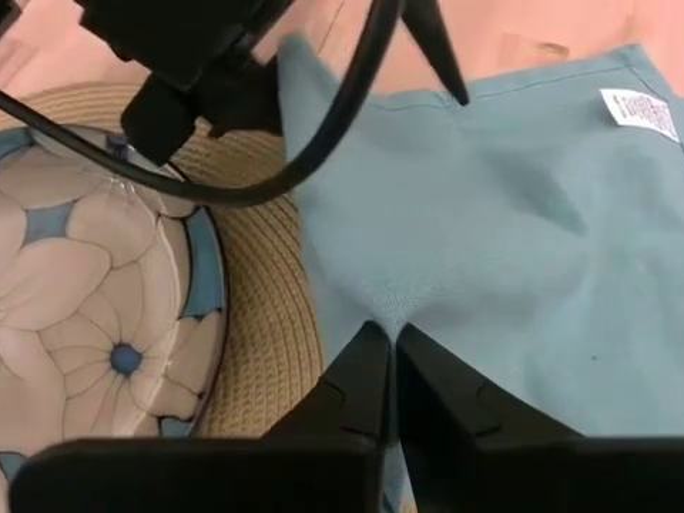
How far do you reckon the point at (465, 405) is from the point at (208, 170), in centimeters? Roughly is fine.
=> 22 centimeters or so.
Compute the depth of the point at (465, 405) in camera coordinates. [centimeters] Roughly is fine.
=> 6 centimeters, roughly.
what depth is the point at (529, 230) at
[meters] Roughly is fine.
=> 0.22 meters, roughly.
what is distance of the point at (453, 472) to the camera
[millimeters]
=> Somewhere near 63 millimeters.
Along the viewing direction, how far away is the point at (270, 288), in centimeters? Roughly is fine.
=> Somewhere near 23 centimeters.
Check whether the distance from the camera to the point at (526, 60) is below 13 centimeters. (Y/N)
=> N
